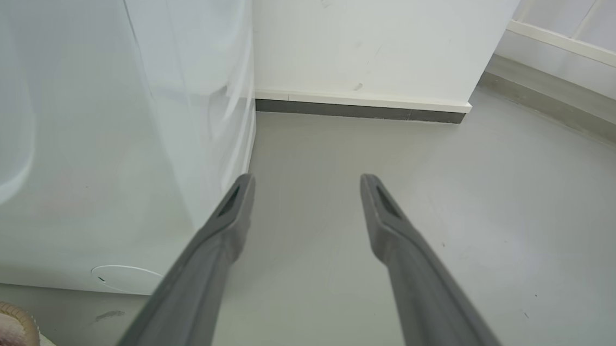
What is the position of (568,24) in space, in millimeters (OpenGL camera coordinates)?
(1036, 589, -1020)

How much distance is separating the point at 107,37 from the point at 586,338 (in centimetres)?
77.3

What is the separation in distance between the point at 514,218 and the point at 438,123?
1.263ft

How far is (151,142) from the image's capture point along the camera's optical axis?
196mm

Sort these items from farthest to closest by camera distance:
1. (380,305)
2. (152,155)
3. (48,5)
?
(380,305) > (152,155) > (48,5)

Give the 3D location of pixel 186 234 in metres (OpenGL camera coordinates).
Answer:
(-0.130, -0.065, -0.287)

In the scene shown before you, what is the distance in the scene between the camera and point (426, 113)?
0.87m

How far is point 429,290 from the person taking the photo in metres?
0.07

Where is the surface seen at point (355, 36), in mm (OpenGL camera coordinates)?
(124, 363, -703)

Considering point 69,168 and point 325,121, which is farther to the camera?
point 325,121

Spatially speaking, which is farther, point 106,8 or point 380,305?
point 380,305

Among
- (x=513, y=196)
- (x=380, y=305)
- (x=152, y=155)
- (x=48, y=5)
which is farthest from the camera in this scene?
(x=513, y=196)

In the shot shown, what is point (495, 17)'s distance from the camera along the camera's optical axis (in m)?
0.67

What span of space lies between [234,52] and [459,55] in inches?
24.98

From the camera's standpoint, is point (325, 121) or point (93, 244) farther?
point (325, 121)

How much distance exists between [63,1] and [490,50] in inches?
35.41

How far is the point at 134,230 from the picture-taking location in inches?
11.08

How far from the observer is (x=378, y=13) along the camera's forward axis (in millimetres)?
663

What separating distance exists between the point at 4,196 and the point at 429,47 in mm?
868

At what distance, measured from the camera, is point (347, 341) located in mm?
431

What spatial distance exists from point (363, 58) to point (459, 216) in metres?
0.48

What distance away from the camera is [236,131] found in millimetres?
483

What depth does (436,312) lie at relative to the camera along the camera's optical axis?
6.3 cm
